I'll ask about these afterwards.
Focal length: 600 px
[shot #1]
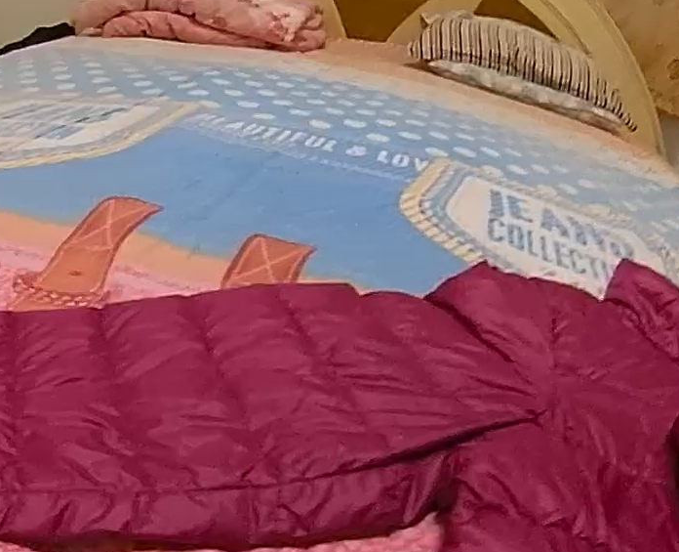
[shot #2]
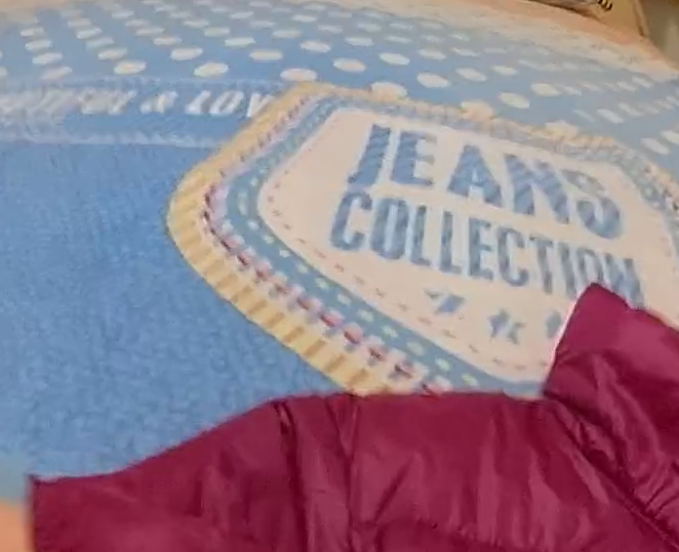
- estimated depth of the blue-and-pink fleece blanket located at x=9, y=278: 241 mm
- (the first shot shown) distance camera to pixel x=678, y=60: 1590 mm
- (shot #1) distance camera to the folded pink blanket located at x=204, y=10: 1247 mm
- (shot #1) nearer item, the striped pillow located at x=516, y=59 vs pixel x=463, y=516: pixel x=463, y=516
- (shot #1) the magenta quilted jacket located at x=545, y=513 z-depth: 200 mm
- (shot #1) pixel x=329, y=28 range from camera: 1729 mm
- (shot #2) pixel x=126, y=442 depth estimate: 181 mm
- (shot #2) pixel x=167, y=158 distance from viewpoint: 337 mm
